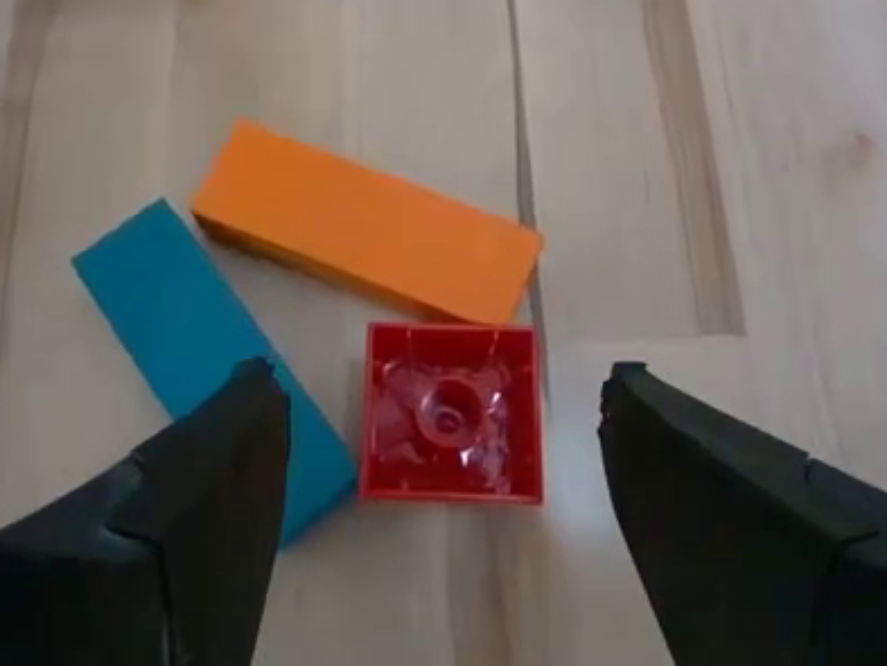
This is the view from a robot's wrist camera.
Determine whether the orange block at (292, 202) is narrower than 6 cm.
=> yes
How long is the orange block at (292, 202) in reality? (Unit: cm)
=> roughly 7.0 cm
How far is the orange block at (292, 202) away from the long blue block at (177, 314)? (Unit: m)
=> roughly 0.033 m
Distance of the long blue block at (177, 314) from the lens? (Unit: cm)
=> roughly 14.9 cm
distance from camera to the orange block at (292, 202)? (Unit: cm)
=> roughly 15.5 cm
